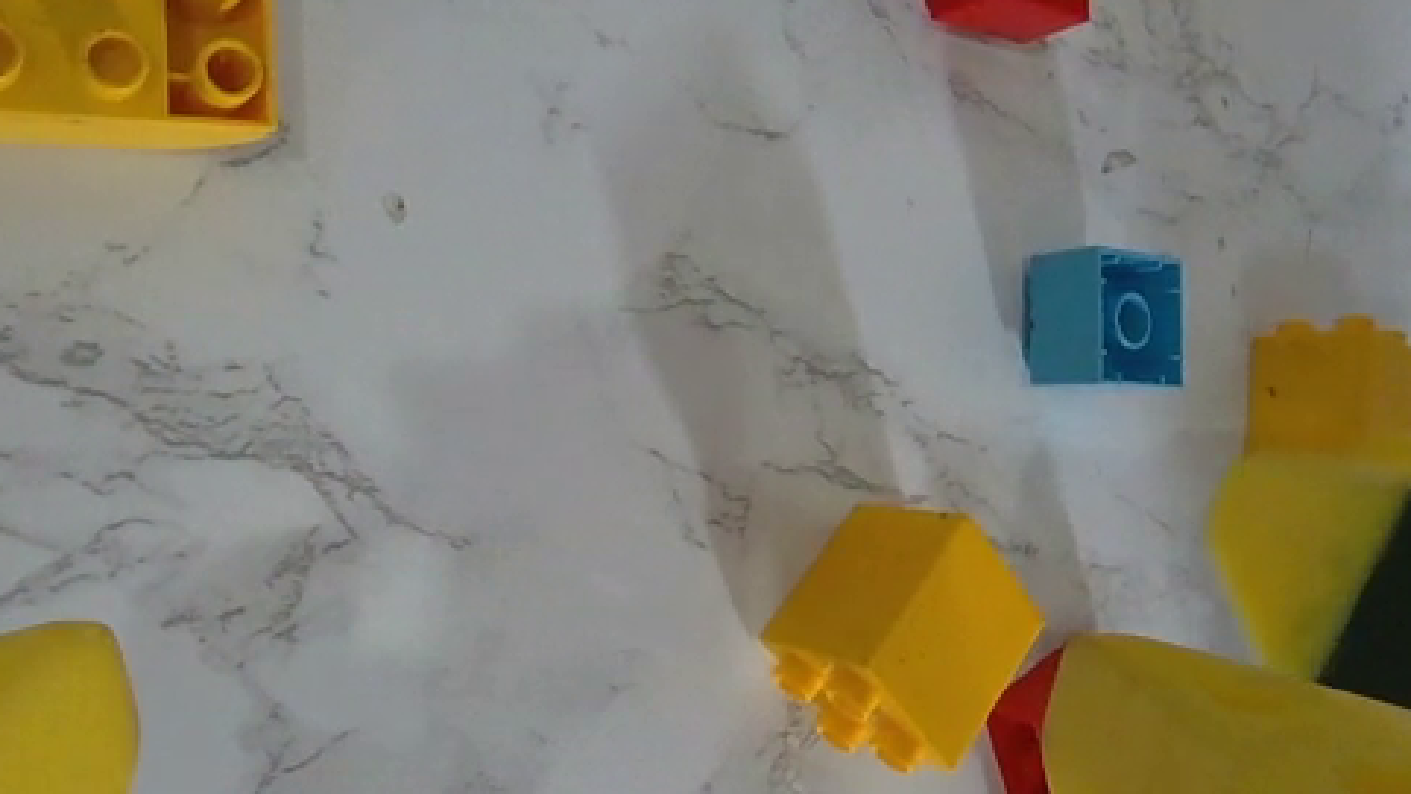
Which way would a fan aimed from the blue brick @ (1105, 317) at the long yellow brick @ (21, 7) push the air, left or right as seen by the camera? left
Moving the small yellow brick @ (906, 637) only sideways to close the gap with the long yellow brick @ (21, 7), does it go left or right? left
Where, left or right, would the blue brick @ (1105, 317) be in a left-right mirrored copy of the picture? left
